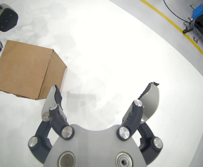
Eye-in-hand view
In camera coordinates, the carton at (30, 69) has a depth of 11.1 cm.
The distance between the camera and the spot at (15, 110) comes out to 17.2 cm.
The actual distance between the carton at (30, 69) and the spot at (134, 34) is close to 28.5 cm.
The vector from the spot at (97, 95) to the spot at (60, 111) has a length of 12.7 cm.
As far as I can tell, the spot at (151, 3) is 122.1 cm from the camera.
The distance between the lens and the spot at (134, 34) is 23.5 cm.
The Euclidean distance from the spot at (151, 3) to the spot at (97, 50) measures 196.2 cm.
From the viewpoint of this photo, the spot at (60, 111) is 7.9 cm away.
